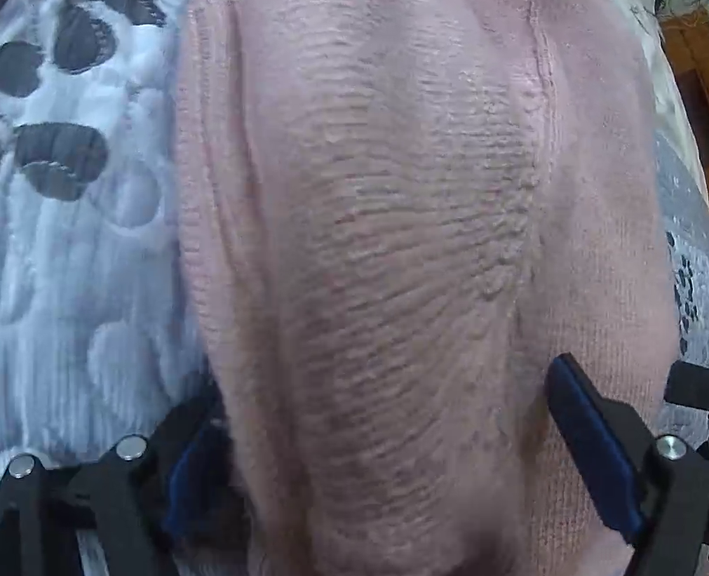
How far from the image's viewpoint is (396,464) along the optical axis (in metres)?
0.079

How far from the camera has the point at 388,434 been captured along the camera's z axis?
78 millimetres

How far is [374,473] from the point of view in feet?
0.257

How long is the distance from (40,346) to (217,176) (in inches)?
2.18

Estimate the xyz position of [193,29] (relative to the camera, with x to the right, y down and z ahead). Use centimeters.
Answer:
(-4.3, -6.4, 9.0)

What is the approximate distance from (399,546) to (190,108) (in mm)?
108

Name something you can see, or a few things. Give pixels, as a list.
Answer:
- pink knitted garment (401,182)

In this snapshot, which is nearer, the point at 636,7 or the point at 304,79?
the point at 304,79

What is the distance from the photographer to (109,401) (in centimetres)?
8.3

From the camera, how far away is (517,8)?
0.123 m

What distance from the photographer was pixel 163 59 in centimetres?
10.4

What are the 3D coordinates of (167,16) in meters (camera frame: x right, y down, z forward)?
(-0.061, -0.081, 0.105)

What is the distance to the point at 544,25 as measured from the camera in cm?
12.5

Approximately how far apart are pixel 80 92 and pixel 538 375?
0.476ft

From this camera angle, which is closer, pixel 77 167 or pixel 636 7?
pixel 77 167

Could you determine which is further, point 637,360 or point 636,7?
point 636,7

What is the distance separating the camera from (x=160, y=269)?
0.323 ft

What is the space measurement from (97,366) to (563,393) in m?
0.112
